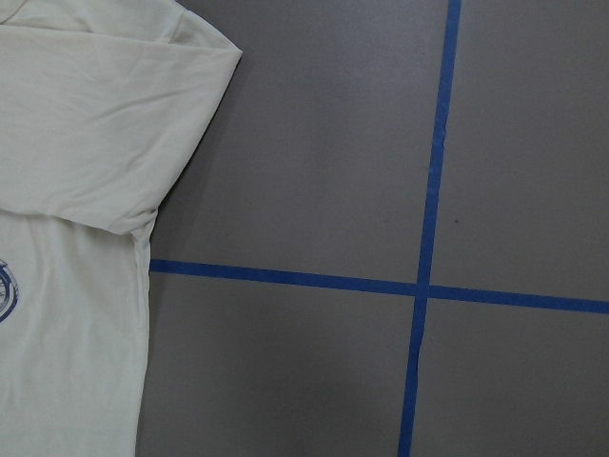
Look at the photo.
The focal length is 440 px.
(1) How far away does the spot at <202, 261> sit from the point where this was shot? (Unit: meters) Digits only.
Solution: 0.342
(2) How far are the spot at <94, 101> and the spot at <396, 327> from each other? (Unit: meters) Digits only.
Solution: 0.290
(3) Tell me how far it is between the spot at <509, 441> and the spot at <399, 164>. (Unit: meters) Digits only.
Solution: 0.237
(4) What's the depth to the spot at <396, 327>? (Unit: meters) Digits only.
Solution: 0.346
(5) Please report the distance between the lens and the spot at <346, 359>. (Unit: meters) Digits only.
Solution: 0.345
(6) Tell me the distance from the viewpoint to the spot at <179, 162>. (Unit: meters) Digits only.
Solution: 0.329
